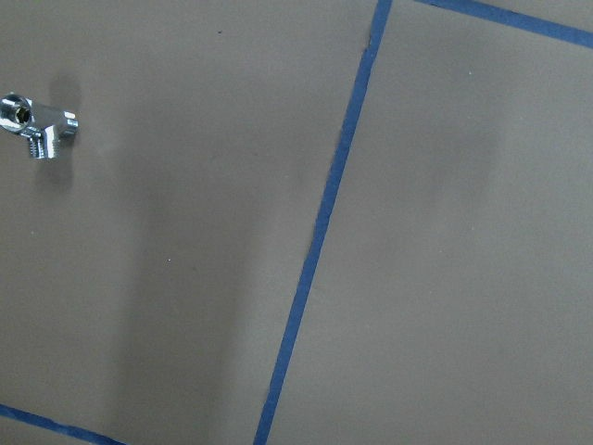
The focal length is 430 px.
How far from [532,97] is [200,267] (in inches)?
10.99

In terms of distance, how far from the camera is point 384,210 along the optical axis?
1.069ft

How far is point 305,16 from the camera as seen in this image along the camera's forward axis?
313 millimetres

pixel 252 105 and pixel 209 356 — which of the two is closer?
pixel 252 105

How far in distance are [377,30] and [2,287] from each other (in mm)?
356

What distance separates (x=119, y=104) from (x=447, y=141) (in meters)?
0.248

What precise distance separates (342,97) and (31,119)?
21.1 cm

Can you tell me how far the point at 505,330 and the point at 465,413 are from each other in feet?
0.242

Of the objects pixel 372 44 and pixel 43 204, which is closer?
pixel 372 44

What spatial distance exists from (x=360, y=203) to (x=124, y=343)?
0.220m

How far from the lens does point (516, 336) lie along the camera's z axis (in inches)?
13.07

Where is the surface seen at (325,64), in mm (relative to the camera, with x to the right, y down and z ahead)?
(21, -116, 316)

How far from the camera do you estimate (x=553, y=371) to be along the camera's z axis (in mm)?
334

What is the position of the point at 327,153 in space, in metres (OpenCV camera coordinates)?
(0.022, -0.051, 0.323)

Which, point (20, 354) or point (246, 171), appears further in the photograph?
point (20, 354)

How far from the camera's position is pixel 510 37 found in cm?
30.8

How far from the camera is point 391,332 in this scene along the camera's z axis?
0.336 metres

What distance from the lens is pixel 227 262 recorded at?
1.102ft

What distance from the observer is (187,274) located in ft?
1.110

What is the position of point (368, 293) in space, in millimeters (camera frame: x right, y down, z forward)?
(55, 56, 333)

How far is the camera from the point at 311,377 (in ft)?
1.125
